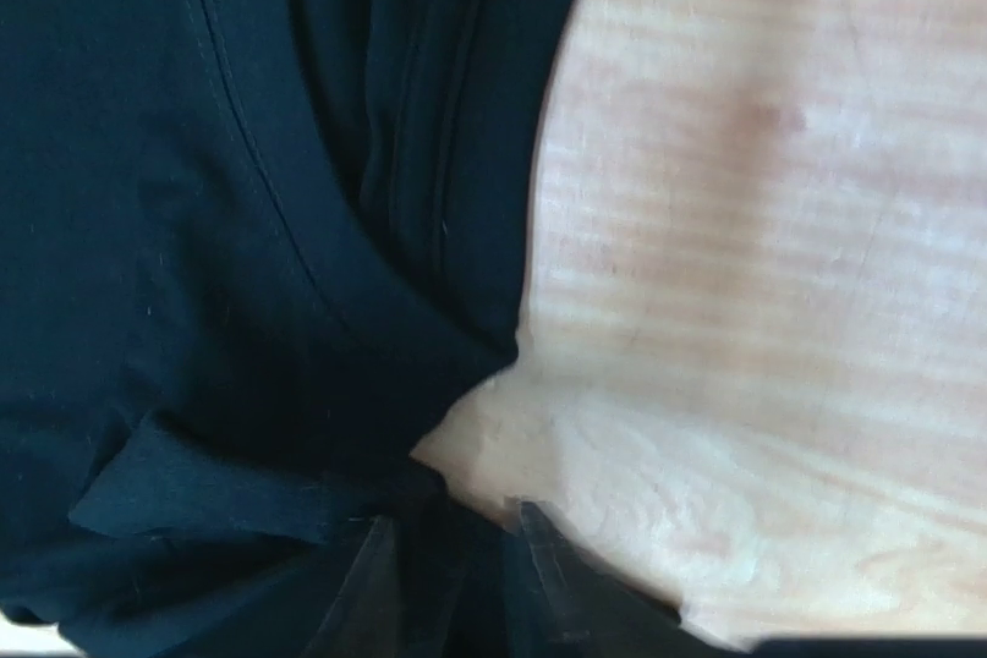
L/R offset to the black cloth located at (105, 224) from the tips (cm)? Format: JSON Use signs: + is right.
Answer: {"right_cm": -8.4}
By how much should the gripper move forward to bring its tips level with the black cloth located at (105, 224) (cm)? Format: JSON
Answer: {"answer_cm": 7.5}
